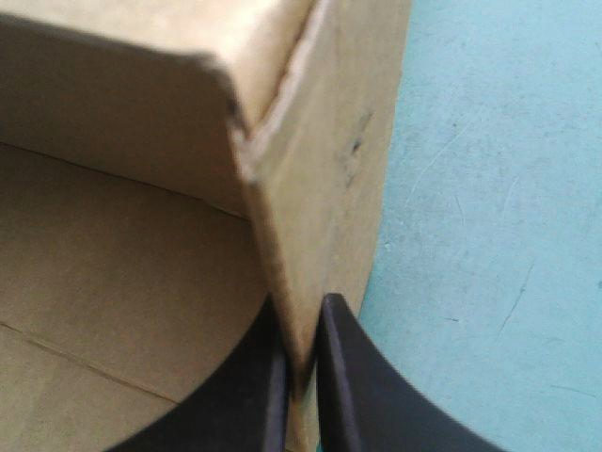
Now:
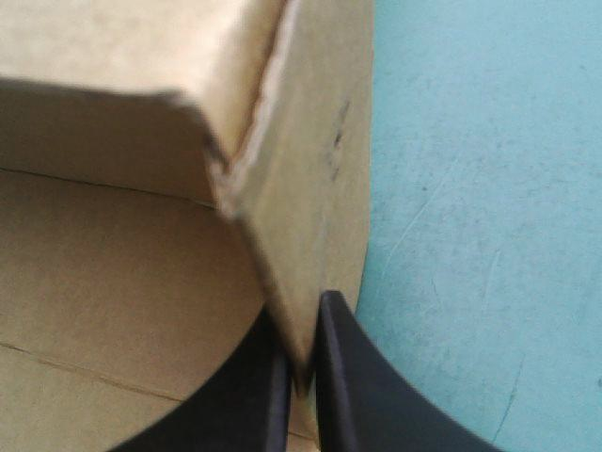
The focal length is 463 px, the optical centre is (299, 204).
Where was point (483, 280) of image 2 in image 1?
[502, 198]
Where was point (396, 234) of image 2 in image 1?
[427, 159]
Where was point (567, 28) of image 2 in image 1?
[585, 14]
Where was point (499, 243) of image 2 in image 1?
[517, 171]
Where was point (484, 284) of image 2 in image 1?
[502, 202]
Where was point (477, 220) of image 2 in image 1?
[499, 153]
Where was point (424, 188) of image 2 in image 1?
[454, 125]
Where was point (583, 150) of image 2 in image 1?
[594, 106]
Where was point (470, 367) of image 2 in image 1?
[486, 265]
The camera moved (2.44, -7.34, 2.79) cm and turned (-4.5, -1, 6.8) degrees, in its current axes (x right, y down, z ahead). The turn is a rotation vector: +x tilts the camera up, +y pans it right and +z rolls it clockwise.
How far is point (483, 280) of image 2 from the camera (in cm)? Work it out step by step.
In image 1: (502, 198)
Lens distortion: small
Without the rotation = (502, 198) rotated by (4.5, 1, -6.8) degrees = (509, 137)
Parallax in y = 137 − 280 = -143 px
Pixels from centre = 137 − 204 = -67 px
Depth = (focal length × move down − pixels from centre × move ahead) / parallax = (463 × (-7.34) − (-67) × 2.79) / (-143) = (-3398.42 − (-186.93)) / (-143) = -3211.49 / (-143) = 22.5 cm
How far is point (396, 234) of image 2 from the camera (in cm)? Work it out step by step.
In image 1: (427, 159)
Lens distortion: small
Without the rotation = (427, 159) rotated by (4.5, 1, -6.8) degrees = (429, 106)
Parallax in y = 106 − 234 = -128 px
Pixels from centre = 106 − 204 = -98 px
Depth = (focal length × move down − pixels from centre × move ahead) / parallax = (463 × (-7.34) − (-98) × 2.79) / (-128) = (-3398.42 − (-273.42)) / (-128) = -3125 / (-128) = 24.4 cm
